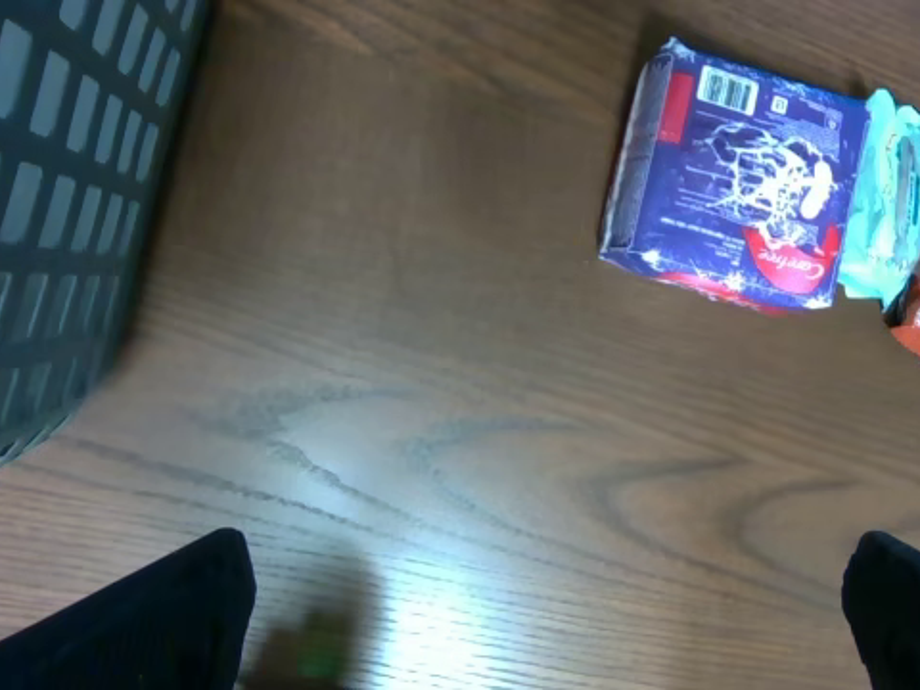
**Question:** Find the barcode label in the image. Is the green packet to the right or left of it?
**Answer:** Right.

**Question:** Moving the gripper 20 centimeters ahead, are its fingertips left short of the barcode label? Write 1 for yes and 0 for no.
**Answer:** 1

